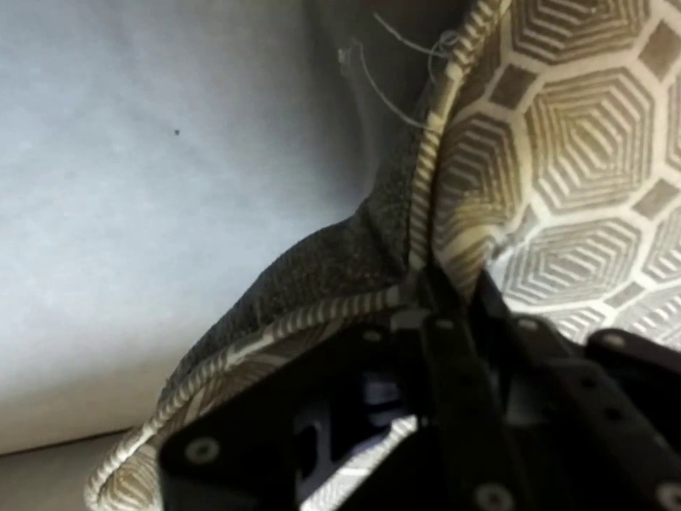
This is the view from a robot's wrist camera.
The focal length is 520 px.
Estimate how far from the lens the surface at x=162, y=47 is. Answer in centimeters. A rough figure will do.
Its depth is about 33 centimeters.
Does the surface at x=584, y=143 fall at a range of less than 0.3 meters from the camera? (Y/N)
Y
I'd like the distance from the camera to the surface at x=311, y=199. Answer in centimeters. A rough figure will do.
43 centimeters.
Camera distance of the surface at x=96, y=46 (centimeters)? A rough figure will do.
Somewhere near 32 centimeters.
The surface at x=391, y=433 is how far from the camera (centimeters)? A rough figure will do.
Approximately 13 centimeters.
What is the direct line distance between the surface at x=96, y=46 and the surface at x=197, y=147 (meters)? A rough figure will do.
It comes to 0.09 meters.
